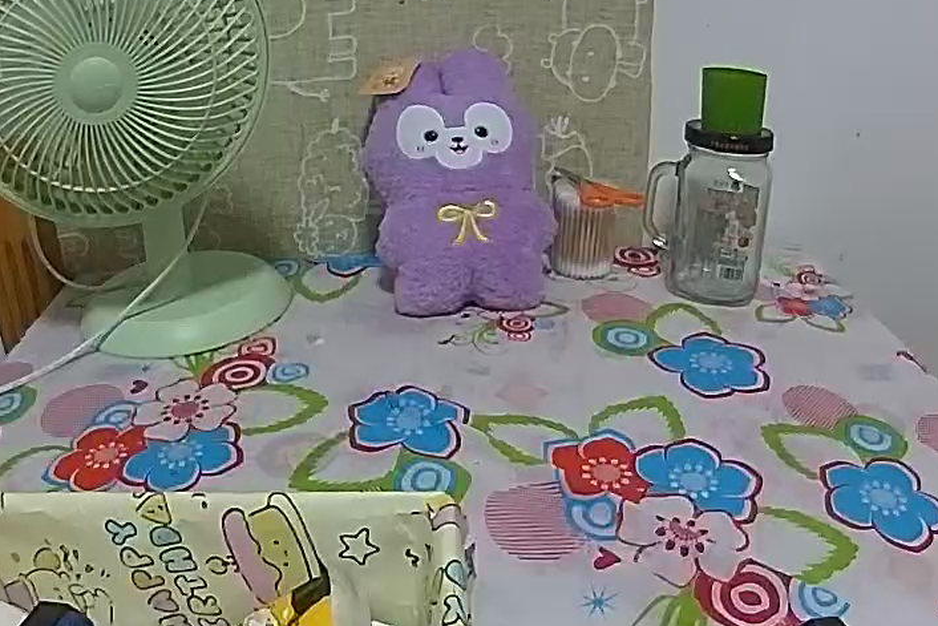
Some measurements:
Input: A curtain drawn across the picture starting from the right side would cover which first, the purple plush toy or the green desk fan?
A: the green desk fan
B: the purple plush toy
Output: B: the purple plush toy
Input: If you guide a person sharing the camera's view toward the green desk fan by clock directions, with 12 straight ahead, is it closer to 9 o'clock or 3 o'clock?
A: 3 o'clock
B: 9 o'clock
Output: B: 9 o'clock
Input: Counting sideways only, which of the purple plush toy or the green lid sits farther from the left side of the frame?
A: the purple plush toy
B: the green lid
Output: B: the green lid
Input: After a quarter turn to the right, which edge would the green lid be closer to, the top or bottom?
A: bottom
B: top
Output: A: bottom
